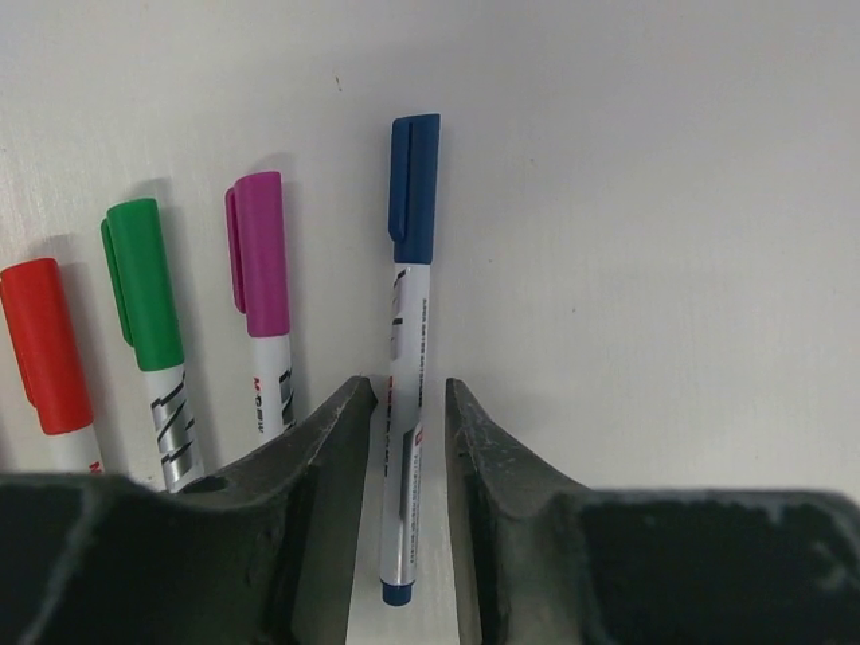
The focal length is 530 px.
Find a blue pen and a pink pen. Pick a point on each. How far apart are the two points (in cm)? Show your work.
Blue pen: at (406, 316), depth: about 15.0 cm
Pink pen: at (262, 296), depth: about 13.7 cm
Offset across the image: about 3.7 cm
Depth offset = 15.0 - 13.7 = 1.3 cm
Distance = sqrt(offset across the image^2 + depth offset^2) = sqrt(3.7^2 + 1.3^2) = 3.9 cm
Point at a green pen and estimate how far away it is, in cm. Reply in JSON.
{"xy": [147, 316], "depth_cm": 13.1}
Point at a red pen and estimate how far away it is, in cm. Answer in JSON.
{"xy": [47, 363], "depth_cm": 12.7}
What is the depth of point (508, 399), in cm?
16.3
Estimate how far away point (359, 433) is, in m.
0.13
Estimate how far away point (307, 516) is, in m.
0.07
